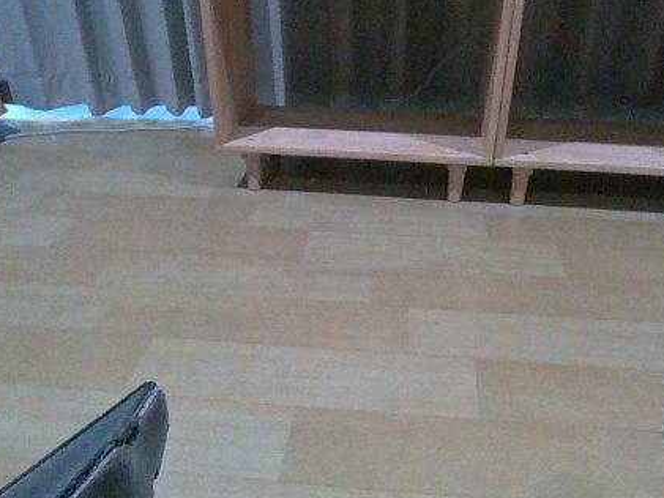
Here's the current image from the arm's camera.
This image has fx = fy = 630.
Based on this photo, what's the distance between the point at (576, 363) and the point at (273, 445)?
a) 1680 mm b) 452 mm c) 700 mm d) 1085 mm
b
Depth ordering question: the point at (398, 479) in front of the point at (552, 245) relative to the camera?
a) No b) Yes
b
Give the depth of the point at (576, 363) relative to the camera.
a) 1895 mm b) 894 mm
b
